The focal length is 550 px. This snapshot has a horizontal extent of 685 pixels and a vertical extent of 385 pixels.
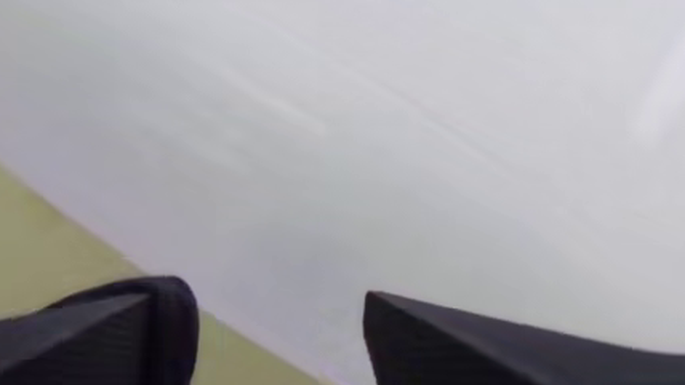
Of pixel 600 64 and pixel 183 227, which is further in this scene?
pixel 183 227

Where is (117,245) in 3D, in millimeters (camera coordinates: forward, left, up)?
(577, 249, -61)

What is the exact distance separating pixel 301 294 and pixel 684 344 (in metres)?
0.434

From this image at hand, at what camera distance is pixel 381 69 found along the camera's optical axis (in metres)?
0.480

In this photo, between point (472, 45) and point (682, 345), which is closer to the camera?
point (472, 45)

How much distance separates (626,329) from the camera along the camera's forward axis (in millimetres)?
517

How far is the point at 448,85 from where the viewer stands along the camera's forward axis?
1.560ft

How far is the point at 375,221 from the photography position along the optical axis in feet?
1.714

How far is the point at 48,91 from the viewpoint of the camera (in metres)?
0.537

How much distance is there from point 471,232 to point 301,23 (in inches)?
9.81

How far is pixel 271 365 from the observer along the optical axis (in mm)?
442

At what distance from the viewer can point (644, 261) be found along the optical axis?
0.493 meters

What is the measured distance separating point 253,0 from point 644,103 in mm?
374

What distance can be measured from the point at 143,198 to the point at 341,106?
0.234m

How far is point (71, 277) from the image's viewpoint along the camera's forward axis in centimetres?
39.2

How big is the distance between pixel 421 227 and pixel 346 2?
0.717 feet

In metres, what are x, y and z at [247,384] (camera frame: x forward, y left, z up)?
(0.410, 0.071, -0.152)

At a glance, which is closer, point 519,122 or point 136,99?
point 519,122

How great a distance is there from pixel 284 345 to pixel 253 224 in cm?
14.2

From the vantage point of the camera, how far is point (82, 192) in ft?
1.857

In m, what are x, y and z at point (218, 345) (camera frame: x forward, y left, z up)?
(0.426, 0.098, -0.125)
